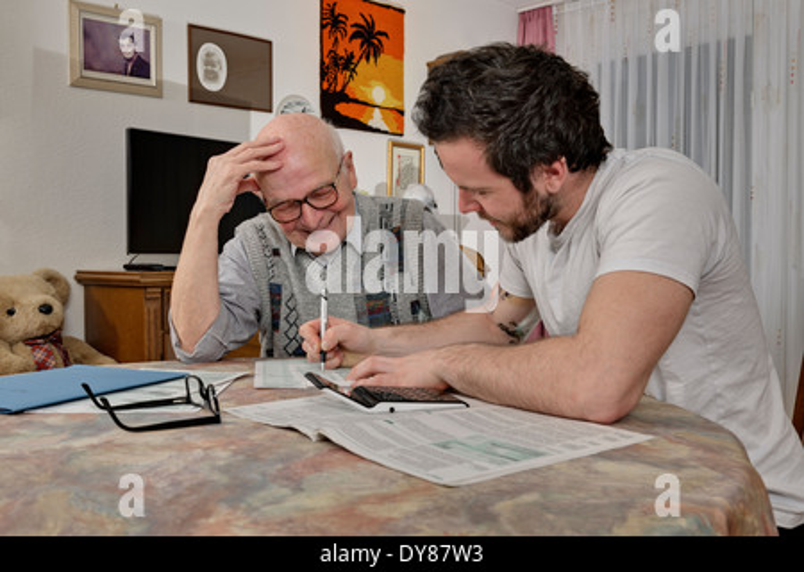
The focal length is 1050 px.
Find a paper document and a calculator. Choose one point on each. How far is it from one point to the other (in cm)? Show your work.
Paper document: pixel (445, 438), depth ≈ 106.2 cm
Calculator: pixel (386, 397), depth ≈ 118.7 cm
Gap in the image plane ≈ 6.8 cm
Depth gap = 118.7 − 106.2 = 12.5 cm
Total distance = √(gap in the image plane² + depth gap²) = √(6.8² + 12.5²) = 14.2 cm
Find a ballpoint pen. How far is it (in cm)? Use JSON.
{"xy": [324, 326], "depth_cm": 147.4}
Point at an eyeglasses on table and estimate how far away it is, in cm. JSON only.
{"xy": [167, 403], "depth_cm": 121.1}
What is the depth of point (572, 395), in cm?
113.5
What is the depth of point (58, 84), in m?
2.665
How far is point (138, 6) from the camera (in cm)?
282.2
